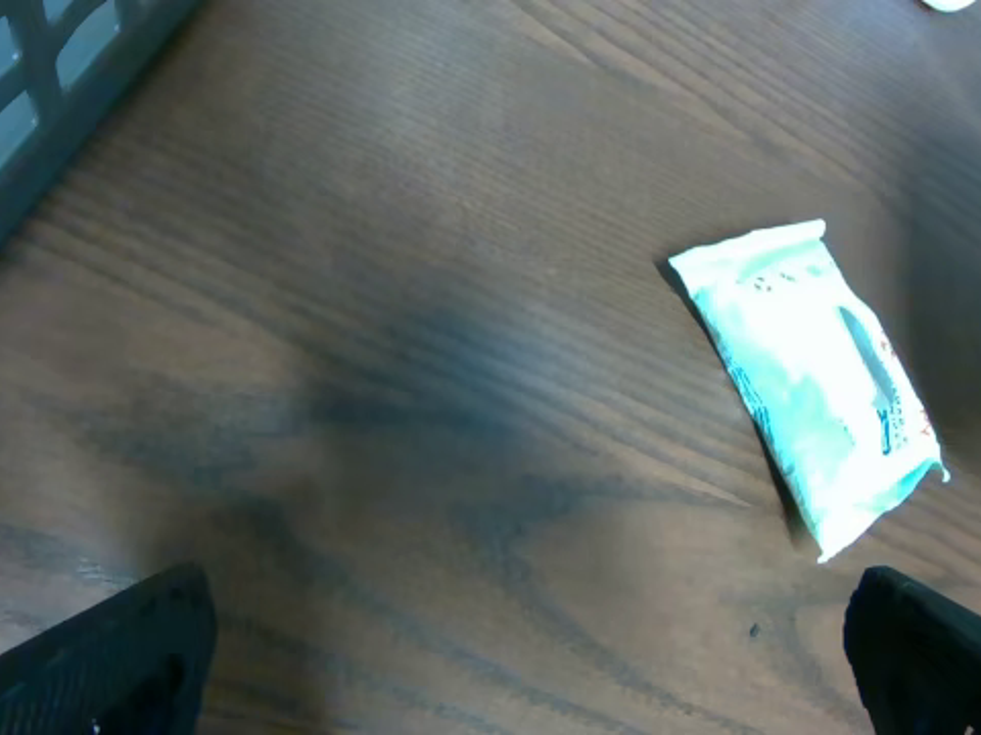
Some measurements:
Question: Confirm or deny: the white wipes pack @ (814, 368) is wider than 0.1 m.
Answer: nope

Question: What's the overall length of the white wipes pack @ (814, 368)?
Answer: Based on the photo, the length of the white wipes pack @ (814, 368) is estimated at 0.119 m.

